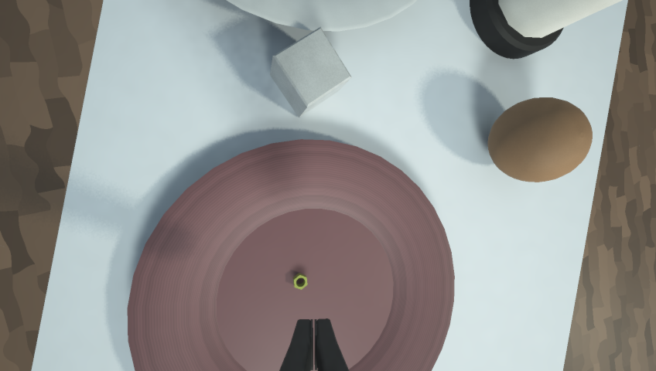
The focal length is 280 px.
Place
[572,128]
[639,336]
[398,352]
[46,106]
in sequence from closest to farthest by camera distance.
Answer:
[46,106] → [572,128] → [398,352] → [639,336]

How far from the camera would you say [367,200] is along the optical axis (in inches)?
8.61

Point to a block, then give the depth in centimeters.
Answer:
[309,72], 17.7 centimeters

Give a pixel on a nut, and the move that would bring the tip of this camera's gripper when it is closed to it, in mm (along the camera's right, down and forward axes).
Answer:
[297,277], offset (-15, -8, 63)

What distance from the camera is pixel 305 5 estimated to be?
0.641 ft

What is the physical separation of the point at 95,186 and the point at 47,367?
0.12 m

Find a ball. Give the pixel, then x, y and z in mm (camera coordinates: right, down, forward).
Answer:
(540,139), at (149, -32, 200)

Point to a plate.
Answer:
(278, 233)

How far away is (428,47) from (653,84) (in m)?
0.28

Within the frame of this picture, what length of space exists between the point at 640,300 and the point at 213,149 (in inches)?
18.49

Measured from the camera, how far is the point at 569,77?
27.8cm

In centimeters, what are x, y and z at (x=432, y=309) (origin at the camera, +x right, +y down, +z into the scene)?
(8.6, 10.2, 23.4)

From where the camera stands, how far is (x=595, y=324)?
0.983ft

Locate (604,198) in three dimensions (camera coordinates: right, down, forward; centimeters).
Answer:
(28.8, 1.3, 29.6)

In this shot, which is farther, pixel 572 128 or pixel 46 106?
pixel 572 128

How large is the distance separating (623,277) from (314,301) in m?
0.34

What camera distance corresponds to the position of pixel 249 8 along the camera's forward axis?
178mm

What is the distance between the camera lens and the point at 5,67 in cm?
16.8

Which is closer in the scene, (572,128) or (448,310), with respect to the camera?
(572,128)

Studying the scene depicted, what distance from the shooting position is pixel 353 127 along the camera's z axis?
22.4 centimetres

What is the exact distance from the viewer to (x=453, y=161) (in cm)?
24.8
